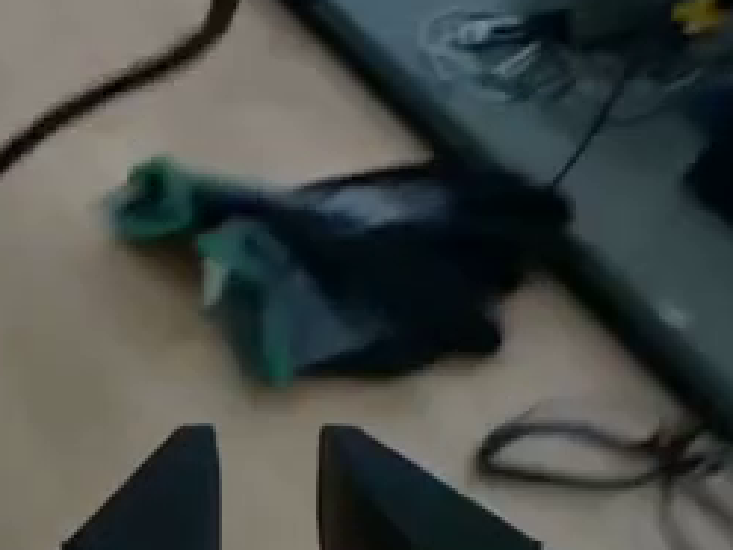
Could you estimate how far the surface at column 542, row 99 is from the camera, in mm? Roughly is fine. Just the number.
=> 2473
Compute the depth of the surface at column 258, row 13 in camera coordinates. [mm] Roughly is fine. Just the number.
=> 651
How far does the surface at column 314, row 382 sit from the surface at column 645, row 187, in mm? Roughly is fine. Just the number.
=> 2045
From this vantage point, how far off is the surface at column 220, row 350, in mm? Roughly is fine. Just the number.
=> 428
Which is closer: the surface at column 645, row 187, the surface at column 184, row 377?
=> surface at column 184, row 377
